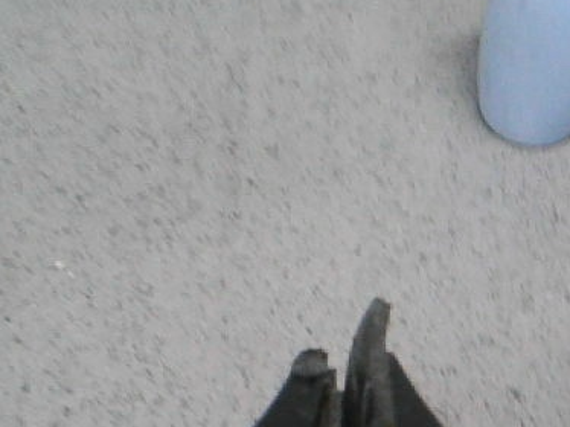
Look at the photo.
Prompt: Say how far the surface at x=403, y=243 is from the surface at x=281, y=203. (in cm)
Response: 6.2 cm

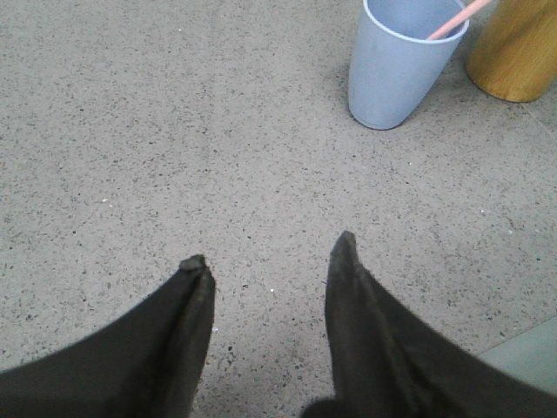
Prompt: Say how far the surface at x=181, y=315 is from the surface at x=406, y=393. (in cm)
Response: 4.5 cm

